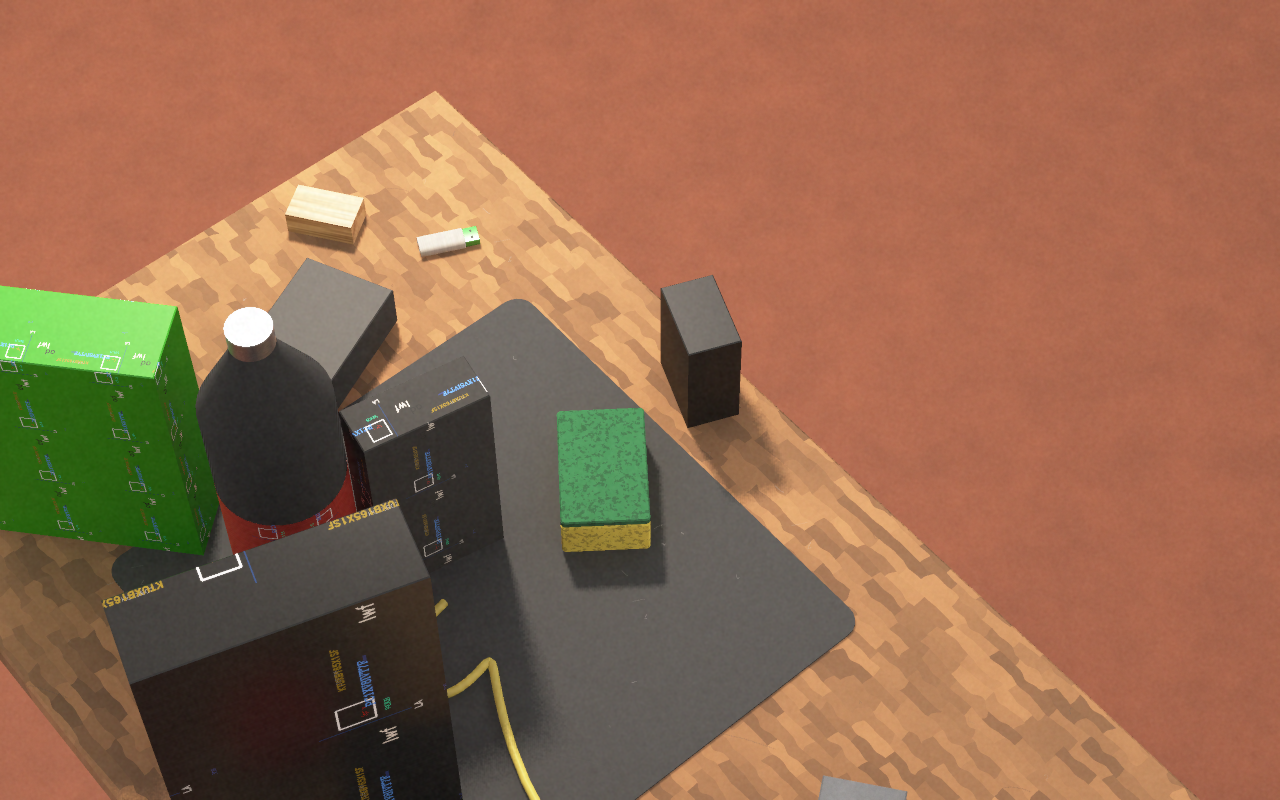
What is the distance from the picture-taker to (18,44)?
296.8 cm

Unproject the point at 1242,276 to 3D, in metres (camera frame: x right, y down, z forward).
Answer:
(0.668, -0.137, 2.751)

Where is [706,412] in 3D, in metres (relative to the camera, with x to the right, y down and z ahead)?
(0.049, 0.009, 1.837)

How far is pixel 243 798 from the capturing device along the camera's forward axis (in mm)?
1541

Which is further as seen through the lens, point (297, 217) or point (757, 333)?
point (757, 333)

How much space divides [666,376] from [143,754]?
1.567 ft

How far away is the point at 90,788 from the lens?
2.397 m

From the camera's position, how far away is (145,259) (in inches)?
109.29

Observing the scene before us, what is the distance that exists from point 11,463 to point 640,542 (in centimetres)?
44.3

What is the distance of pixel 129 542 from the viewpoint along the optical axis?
178.3 centimetres

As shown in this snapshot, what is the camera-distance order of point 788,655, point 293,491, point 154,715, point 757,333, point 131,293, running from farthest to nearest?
1. point 757,333
2. point 131,293
3. point 788,655
4. point 293,491
5. point 154,715

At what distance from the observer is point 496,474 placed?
67.76 inches

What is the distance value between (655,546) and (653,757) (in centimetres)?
16.9

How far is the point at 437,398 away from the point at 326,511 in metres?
0.104

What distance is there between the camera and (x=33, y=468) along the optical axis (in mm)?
1720

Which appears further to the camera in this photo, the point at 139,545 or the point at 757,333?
the point at 757,333

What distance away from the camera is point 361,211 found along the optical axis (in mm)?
1953
